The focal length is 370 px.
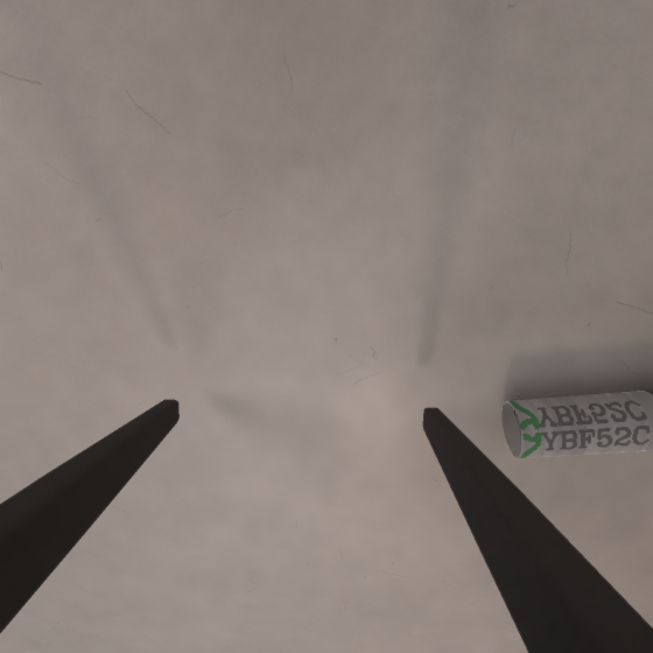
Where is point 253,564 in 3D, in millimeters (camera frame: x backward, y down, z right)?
(-230, 147, -45)

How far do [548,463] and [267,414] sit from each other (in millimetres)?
126

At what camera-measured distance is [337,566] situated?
0.23 meters

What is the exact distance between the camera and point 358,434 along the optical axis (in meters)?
0.16

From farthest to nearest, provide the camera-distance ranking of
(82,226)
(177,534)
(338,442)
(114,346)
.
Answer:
(177,534) → (338,442) → (114,346) → (82,226)

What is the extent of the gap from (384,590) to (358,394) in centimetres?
17.0

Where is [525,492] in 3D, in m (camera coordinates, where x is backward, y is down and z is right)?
(-0.179, 0.079, 0.095)

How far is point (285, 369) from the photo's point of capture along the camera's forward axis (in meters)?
0.14

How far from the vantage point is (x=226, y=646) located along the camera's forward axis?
308mm

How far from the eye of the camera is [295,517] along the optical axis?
0.20 meters

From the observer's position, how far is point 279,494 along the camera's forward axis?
0.622 feet

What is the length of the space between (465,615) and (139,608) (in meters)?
0.23

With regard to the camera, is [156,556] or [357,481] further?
[156,556]

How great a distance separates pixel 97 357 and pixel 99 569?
0.18 m

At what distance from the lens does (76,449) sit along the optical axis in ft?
0.58

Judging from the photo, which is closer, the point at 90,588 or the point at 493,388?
the point at 493,388

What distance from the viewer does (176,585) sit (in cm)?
25.1
